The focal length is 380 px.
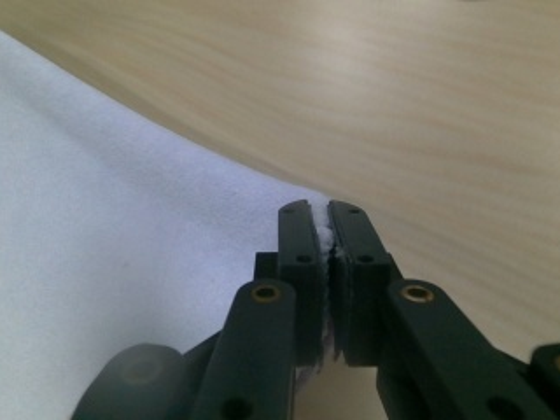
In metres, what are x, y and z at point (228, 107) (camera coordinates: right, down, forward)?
(-0.032, -0.064, 0.238)

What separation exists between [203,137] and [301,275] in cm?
16.8

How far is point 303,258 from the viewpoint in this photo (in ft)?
0.265

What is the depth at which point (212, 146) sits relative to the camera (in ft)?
0.724

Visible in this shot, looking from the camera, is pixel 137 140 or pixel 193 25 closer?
pixel 137 140

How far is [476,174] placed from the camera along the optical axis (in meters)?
0.175

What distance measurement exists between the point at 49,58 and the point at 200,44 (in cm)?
13.9

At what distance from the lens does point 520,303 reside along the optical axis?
5.53 inches

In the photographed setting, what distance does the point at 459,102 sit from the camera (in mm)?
202

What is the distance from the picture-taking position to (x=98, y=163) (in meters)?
0.203

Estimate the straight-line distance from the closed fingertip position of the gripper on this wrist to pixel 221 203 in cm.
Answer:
7.2

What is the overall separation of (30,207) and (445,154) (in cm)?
21.4

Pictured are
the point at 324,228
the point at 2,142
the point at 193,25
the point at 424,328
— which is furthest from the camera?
the point at 193,25

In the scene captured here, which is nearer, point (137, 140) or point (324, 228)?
point (324, 228)

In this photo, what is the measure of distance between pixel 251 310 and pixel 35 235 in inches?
6.72

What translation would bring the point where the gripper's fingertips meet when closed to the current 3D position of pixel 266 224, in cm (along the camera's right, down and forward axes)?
(-1.6, 0.0, 5.3)

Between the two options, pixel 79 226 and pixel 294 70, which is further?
pixel 294 70

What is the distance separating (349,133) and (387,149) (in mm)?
23

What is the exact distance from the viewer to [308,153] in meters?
0.204

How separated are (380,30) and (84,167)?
7.99 inches

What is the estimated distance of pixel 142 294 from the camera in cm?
16.4

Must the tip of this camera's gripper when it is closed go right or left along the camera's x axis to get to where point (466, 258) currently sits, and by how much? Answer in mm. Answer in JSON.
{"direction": "right", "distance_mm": 66}

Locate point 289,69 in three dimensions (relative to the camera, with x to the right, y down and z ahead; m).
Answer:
(0.006, -0.092, 0.248)

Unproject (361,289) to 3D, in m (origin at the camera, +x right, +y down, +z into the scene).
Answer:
(0.016, 0.016, 0.077)

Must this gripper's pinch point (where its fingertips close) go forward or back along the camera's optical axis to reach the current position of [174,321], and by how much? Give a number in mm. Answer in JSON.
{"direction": "forward", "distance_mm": 40}

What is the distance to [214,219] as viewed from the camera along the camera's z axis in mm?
173

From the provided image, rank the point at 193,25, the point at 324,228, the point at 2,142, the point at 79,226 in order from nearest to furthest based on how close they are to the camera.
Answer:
the point at 324,228, the point at 79,226, the point at 2,142, the point at 193,25
